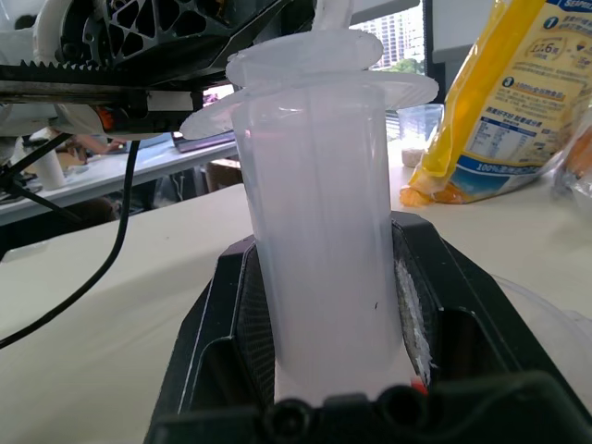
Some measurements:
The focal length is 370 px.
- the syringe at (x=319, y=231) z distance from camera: 8 cm
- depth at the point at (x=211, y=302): 7 cm
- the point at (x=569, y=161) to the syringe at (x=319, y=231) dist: 41 cm
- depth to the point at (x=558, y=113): 37 cm
